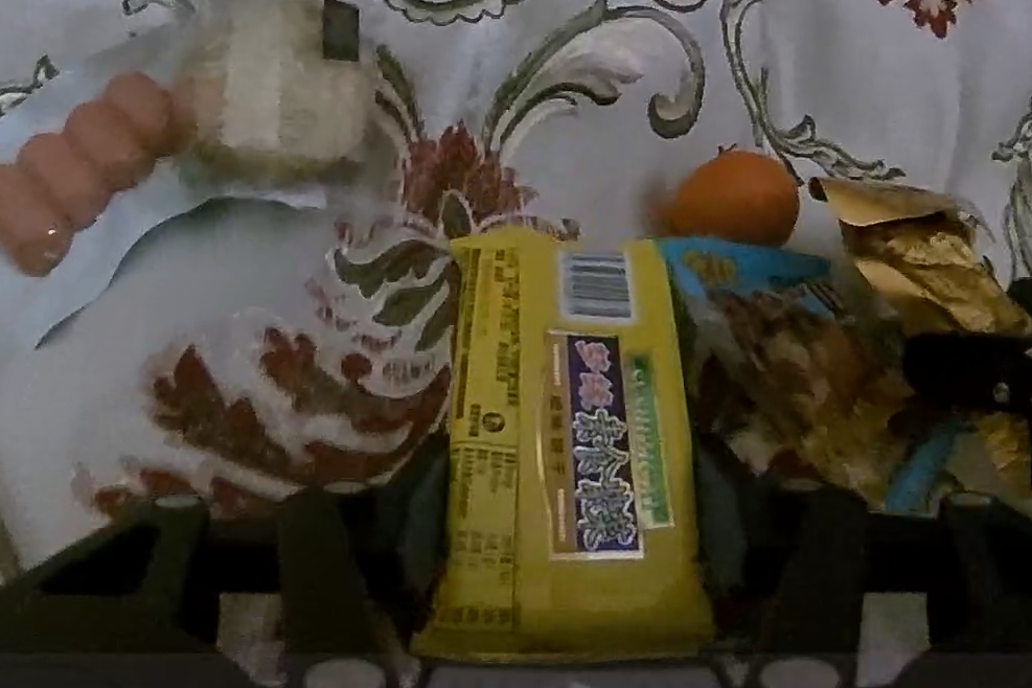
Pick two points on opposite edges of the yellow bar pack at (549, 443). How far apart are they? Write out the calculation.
Physical span ≈ 4.7 cm
Endpoints: (450, 443), (690, 443)
Span in the image = 690 - 450 = 240 px
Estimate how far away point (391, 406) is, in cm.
17.9
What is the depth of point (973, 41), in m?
0.278
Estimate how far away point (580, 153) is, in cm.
22.5
